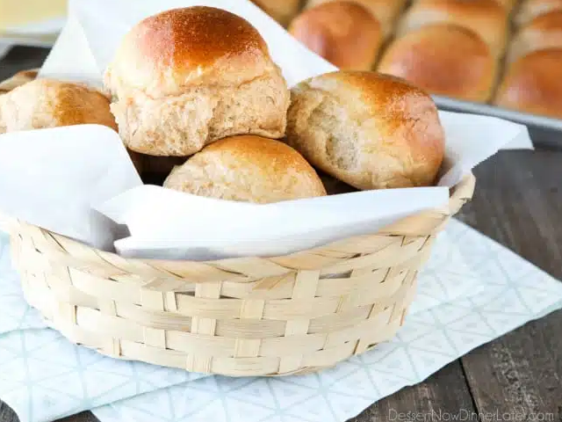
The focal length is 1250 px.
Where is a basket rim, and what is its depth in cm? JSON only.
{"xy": [232, 265], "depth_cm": 54.1}
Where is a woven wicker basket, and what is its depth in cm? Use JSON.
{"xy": [230, 299], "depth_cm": 56.4}
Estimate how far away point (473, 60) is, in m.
0.936
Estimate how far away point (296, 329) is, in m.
0.581
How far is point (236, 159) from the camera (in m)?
0.584
